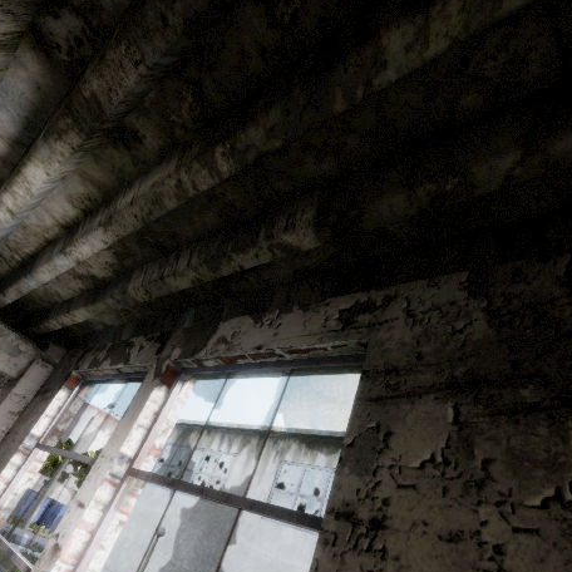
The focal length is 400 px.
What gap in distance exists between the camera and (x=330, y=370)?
7.56 feet

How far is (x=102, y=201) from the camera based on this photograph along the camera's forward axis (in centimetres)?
261

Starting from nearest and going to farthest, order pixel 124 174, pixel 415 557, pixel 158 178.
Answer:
1. pixel 415 557
2. pixel 158 178
3. pixel 124 174

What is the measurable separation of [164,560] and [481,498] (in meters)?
17.5

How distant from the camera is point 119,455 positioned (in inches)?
102

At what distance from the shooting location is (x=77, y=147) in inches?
81.1

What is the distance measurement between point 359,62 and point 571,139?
702mm

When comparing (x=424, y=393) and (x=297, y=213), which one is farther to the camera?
(x=297, y=213)

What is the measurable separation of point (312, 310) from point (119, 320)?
8.26ft

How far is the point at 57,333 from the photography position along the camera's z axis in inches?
193

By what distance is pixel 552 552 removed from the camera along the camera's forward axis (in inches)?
40.7

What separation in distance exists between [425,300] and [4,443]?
462 centimetres

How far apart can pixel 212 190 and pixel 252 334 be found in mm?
929

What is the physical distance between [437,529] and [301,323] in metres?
1.29

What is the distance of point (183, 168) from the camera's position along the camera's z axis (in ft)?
6.36

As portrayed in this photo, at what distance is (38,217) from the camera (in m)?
3.03

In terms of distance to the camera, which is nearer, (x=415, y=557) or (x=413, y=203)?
(x=415, y=557)

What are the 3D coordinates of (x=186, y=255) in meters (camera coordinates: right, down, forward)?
(-0.67, -0.20, 2.65)

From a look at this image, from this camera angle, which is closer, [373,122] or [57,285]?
[373,122]

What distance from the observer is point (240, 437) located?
55.1 ft

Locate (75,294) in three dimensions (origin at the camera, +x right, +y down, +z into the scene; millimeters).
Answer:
(-2109, 84, 3893)

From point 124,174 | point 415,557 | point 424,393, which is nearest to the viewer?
point 415,557

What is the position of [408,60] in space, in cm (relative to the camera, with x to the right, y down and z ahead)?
(37, -69, 131)
